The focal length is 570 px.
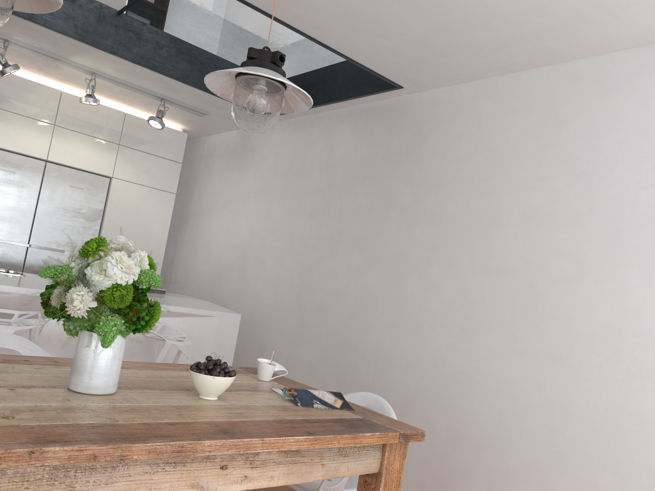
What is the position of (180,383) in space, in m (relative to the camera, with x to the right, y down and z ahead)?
(-0.49, 0.46, 1.90)

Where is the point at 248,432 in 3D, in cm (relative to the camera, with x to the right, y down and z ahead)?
(-20, 48, 144)

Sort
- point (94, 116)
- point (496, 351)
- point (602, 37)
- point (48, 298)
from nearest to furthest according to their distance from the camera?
point (48, 298) < point (602, 37) < point (496, 351) < point (94, 116)

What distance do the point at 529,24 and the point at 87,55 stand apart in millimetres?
3055

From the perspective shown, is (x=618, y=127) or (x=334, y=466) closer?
(x=334, y=466)

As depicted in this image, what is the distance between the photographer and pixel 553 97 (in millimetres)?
2966

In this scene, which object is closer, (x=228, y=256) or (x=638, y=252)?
(x=638, y=252)

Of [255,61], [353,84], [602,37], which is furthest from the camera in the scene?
[353,84]

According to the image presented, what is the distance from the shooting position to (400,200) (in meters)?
3.65

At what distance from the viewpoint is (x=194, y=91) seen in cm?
449

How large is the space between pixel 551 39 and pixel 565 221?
0.89 m

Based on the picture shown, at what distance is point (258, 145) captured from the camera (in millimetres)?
5095

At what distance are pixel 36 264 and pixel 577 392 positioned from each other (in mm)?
4281

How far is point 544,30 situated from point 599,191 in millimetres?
805

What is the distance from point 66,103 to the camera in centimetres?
491

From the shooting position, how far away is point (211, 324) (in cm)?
376

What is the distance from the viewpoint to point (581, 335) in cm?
263

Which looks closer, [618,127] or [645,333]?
[645,333]

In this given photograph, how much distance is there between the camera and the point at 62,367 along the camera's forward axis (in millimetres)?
1843

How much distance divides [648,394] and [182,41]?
3.77 m

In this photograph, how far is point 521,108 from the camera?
3100mm

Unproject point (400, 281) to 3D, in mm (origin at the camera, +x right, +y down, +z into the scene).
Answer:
(452, 225, 3530)

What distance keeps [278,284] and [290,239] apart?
370 mm
